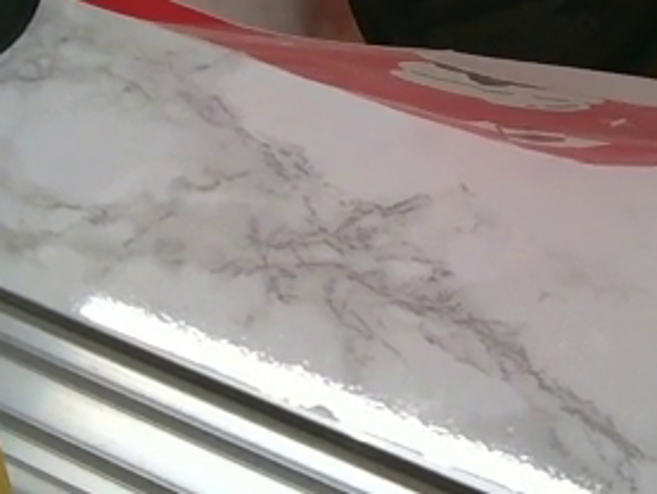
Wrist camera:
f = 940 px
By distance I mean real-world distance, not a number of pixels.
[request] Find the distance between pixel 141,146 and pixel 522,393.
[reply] Close to 192 millimeters.
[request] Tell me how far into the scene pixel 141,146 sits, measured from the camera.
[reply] It's roughly 411 millimeters from the lens.
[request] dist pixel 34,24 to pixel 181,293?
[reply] Close to 141 millimeters.
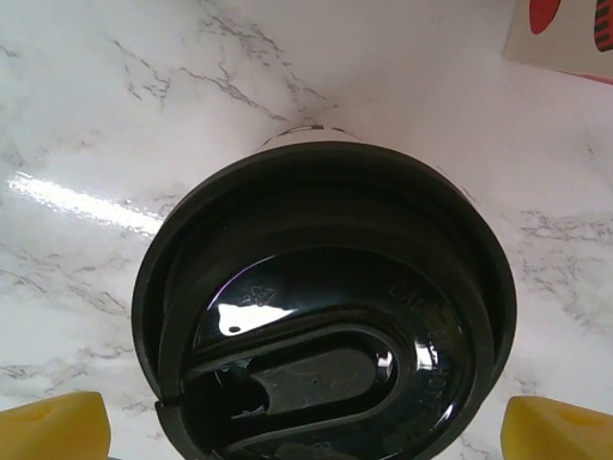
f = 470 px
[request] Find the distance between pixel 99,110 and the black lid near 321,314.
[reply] Close to 153 millimeters.
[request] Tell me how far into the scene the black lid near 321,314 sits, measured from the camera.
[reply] It's roughly 93 millimeters from the lens.
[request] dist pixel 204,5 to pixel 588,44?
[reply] Close to 134 millimeters.
